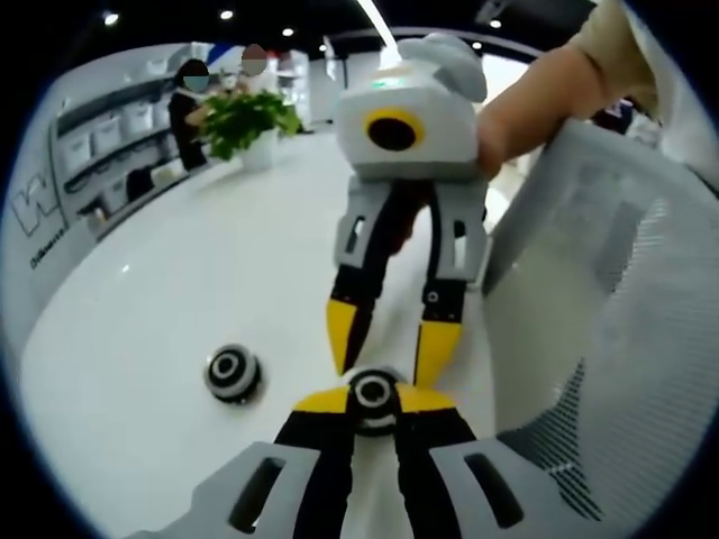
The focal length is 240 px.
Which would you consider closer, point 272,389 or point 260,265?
point 272,389

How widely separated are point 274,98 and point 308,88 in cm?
441.5

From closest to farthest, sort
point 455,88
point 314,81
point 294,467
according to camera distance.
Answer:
point 294,467 → point 455,88 → point 314,81

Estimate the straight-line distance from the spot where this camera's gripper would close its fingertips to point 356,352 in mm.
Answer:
35

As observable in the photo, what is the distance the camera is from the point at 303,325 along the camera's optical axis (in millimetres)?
186

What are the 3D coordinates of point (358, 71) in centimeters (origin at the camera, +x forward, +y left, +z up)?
(362.1, 18.3, 428.0)

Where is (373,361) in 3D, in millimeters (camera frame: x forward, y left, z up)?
(159, -4, -58)

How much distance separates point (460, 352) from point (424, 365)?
0.056 metres

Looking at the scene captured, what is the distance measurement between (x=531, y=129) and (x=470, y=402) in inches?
9.23

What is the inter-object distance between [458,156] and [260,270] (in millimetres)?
226

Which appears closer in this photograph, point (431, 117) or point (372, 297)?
point (431, 117)

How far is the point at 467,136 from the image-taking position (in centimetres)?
9.2

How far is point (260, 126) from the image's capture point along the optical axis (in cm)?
57.0

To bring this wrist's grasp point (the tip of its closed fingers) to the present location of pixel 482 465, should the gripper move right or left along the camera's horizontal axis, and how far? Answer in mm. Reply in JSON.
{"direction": "right", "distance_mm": 29}

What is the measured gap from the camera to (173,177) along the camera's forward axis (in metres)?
1.578

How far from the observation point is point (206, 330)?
181mm

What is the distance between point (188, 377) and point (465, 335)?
0.227 m

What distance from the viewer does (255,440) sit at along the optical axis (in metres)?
0.112

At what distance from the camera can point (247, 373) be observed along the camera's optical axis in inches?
5.22

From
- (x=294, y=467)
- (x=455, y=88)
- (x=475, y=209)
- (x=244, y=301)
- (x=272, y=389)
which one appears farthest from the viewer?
(x=244, y=301)

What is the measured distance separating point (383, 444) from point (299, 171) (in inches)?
25.11

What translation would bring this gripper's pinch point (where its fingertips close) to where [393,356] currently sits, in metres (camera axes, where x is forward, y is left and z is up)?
(0.045, -0.015, 0.003)

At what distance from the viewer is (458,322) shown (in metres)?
0.114

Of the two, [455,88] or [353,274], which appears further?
[353,274]

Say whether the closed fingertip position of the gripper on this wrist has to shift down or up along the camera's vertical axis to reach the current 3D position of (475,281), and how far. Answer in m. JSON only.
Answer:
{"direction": "up", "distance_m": 0.056}

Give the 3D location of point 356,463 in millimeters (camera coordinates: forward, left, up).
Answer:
(105, 6, -104)

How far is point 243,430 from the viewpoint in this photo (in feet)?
0.381
